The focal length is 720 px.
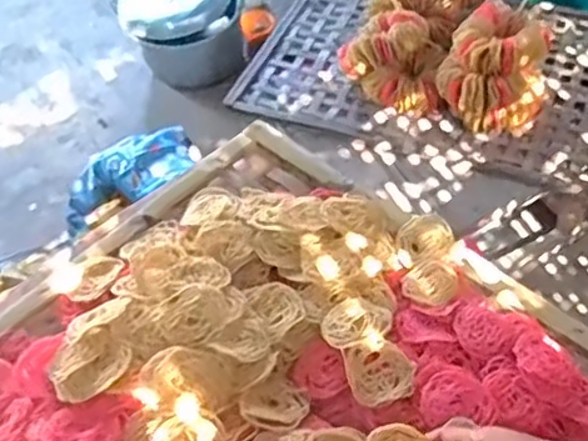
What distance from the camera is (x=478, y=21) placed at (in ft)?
4.763

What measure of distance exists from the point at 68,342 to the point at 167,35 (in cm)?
151.6

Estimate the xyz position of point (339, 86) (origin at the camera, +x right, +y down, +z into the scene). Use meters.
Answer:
(0.107, -0.299, 1.634)

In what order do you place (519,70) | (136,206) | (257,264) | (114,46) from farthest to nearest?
(114,46), (519,70), (136,206), (257,264)

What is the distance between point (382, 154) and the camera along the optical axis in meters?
1.511

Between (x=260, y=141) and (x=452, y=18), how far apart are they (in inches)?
37.00

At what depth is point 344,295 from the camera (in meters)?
0.738

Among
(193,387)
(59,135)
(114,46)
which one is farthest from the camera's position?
(114,46)

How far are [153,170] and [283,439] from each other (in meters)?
1.279

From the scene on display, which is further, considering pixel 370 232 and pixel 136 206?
pixel 136 206

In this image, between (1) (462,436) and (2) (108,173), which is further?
(2) (108,173)

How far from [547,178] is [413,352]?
0.846 metres

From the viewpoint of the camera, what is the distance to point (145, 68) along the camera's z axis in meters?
2.309

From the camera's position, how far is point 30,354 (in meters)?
0.738

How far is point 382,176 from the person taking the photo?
58.56 inches

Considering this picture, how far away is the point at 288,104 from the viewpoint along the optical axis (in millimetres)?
1633

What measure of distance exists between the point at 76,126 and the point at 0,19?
65.1cm

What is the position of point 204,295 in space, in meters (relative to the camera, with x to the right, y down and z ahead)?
(-0.084, 0.073, 0.714)

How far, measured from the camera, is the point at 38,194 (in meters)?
2.018

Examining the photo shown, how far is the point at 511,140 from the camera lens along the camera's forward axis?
1489mm

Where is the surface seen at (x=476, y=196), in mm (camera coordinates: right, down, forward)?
(371, -49, 1435)

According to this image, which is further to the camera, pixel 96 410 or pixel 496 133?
pixel 496 133

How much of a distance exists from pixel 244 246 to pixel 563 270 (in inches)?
43.09
